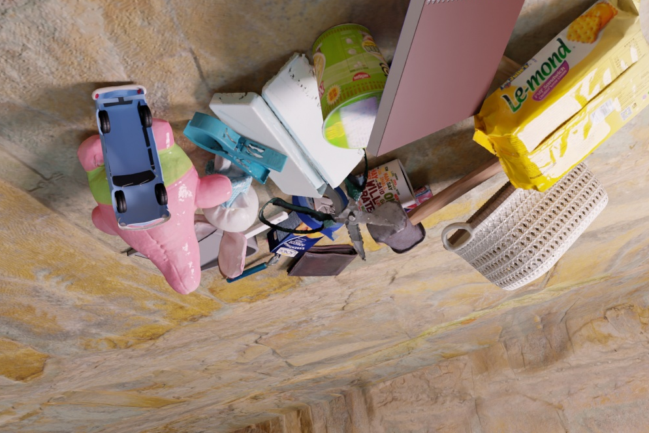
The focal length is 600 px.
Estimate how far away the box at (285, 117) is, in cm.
73.5
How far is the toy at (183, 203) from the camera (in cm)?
74.2
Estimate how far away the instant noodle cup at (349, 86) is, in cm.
64.4
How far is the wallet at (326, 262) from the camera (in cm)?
119.2
